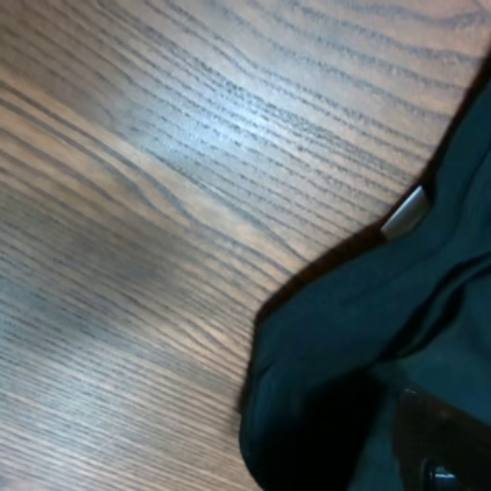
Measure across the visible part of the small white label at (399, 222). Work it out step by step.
Actual size ≈ 2.6 cm
Opposite edges: (384, 237), (426, 196)
Size in pixels = √((426 − 384)² + (237 − 196)²) = 59 px
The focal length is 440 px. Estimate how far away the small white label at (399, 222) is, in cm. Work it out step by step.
Depth = focal length × actual size / size in pixels = 440 × 2.6 / 59 = 19.4 cm
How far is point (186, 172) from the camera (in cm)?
17.9
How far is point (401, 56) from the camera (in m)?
0.181
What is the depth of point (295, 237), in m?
0.196
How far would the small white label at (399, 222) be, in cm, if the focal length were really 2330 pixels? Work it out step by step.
Depth = focal length × actual size / size in pixels = 2330 × 2.6 / 59 = 102.7 cm
